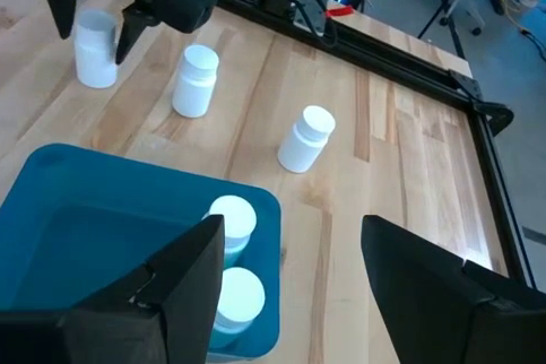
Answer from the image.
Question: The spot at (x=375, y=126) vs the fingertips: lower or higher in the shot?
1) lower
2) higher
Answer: 2

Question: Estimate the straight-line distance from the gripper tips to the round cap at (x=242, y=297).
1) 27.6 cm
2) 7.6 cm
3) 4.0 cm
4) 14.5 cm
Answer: 4

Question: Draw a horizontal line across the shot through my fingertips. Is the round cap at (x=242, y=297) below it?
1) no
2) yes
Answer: 2

